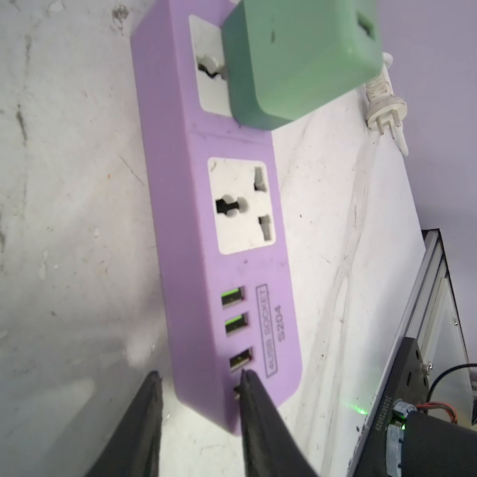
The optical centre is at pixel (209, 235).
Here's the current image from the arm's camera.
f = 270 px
Prompt: Assuming camera axes x right, y down, z forward, what's the position vector of the green plug with respect to the gripper fingertips, in cm?
Response: (3.0, -10.3, -1.2)

Prompt: Identify the purple power strip and give its position relative to the camera as x, y, z in cm, using the axes x right, y down, z forward.
Response: (-0.6, -3.2, 9.4)

